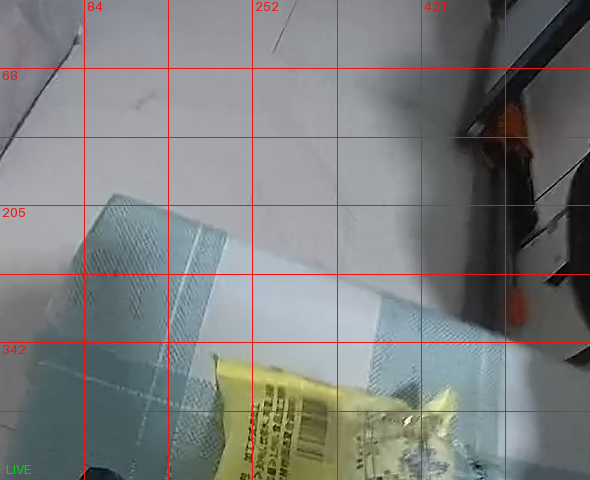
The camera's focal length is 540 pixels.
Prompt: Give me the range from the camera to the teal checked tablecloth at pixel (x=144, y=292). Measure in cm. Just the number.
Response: 21.0

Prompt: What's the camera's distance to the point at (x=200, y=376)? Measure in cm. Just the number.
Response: 20.0

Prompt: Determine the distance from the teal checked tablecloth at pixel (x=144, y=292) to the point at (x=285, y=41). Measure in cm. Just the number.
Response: 92.7

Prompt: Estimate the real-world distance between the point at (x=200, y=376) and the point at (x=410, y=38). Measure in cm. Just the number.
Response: 118.5

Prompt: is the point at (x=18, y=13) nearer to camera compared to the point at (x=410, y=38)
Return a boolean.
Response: true

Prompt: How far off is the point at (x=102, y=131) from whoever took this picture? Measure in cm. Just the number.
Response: 77.6

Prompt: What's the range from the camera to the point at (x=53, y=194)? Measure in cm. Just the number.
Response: 69.4

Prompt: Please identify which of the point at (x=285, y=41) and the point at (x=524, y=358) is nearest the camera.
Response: point at (x=524, y=358)

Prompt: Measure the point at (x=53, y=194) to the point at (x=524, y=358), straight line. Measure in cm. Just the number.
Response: 64.3

